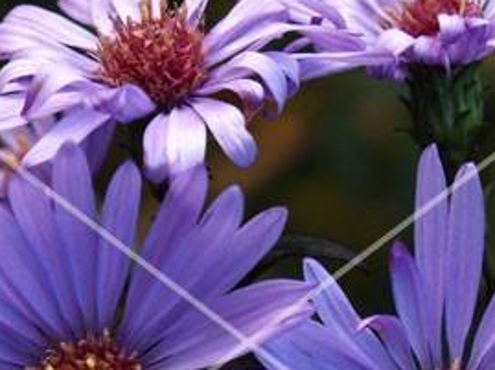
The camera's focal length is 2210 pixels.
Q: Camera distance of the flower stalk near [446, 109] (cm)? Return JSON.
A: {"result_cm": 16.0}
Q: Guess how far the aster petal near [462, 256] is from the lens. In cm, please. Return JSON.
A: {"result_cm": 15.6}
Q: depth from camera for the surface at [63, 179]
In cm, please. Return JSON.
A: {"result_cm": 14.8}
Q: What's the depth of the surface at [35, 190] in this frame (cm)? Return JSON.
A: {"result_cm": 15.1}
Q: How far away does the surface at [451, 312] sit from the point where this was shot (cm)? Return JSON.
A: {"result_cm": 16.1}
